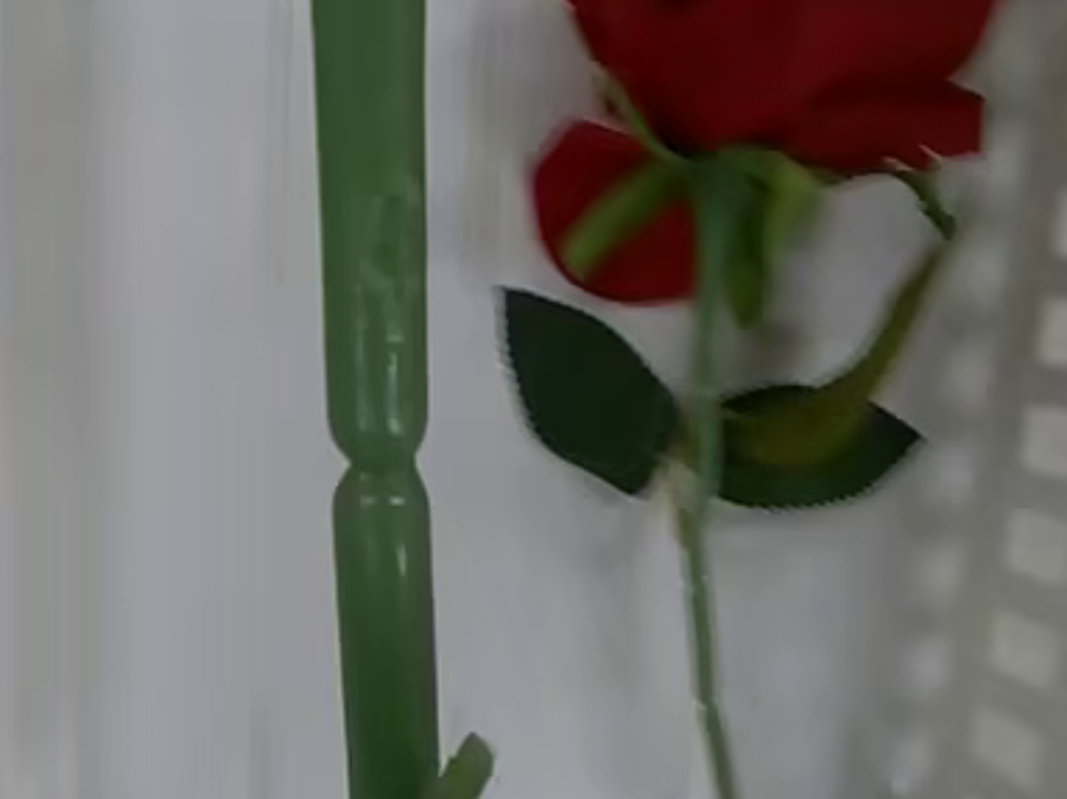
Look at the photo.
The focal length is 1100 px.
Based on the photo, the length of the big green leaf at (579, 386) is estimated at 5 centimetres.
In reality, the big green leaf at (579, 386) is 3 centimetres wide.
